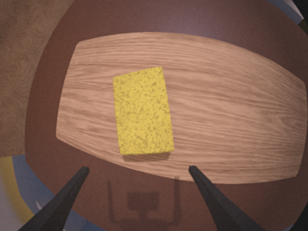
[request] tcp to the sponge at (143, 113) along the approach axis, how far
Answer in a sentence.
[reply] Ignoring sideways offset, the sponge at (143, 113) is ahead of the fingertips along the gripper's pointing direction by 2 in.
